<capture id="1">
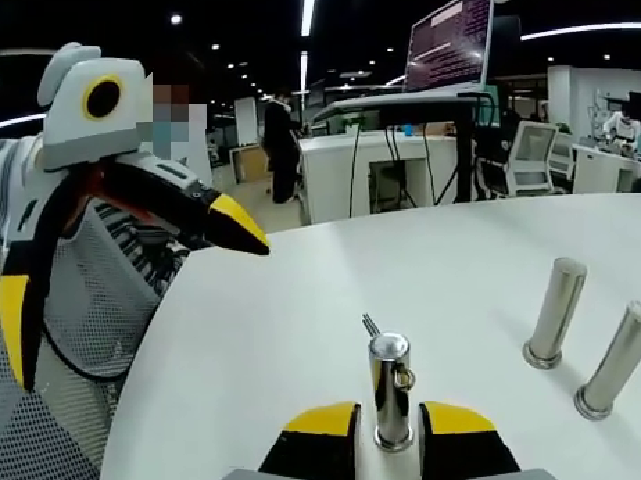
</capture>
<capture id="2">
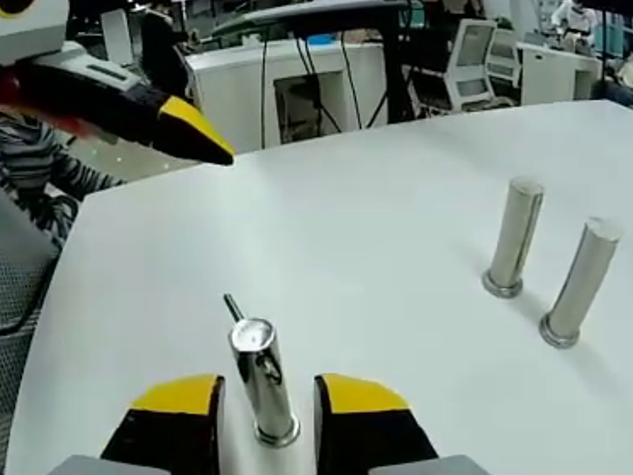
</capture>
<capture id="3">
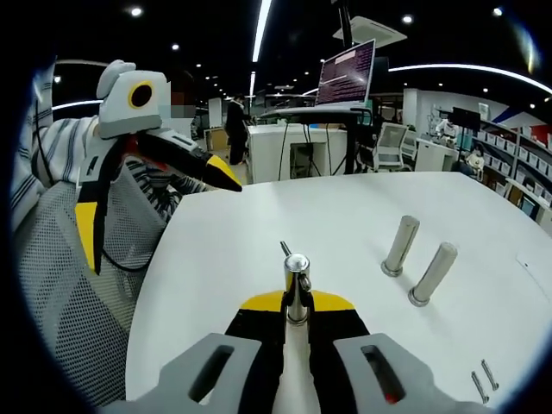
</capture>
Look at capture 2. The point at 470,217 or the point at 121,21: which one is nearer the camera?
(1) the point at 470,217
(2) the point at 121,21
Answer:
1
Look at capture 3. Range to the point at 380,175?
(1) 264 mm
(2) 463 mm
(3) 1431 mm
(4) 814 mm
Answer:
2
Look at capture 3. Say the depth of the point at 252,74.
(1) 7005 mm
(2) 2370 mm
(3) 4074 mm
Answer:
3
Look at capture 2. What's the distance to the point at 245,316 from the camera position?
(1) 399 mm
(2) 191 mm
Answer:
2
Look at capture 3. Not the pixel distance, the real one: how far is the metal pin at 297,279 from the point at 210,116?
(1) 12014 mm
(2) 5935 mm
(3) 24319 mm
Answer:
2
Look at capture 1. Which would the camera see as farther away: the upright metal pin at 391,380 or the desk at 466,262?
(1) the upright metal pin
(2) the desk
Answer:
2
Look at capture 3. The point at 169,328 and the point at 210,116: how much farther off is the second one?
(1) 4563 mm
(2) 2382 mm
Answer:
1
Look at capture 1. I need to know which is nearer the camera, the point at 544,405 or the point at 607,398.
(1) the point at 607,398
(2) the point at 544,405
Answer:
1
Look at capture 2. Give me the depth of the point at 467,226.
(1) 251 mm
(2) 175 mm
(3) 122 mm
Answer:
1
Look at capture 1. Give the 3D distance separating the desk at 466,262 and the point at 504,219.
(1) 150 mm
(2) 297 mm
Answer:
1
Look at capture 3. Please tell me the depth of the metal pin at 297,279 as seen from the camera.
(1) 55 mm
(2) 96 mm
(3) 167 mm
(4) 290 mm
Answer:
2
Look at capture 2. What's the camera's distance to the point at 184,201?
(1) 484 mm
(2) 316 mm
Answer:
2
